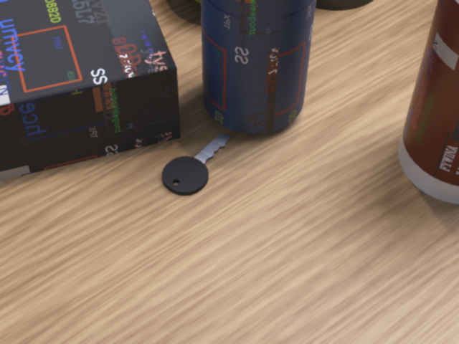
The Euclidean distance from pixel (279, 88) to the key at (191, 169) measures 6.6 cm.
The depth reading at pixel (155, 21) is 44.1 cm.
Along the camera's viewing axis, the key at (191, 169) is 44.4 cm out.
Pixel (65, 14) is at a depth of 44.4 cm.
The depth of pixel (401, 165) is 45.0 cm.
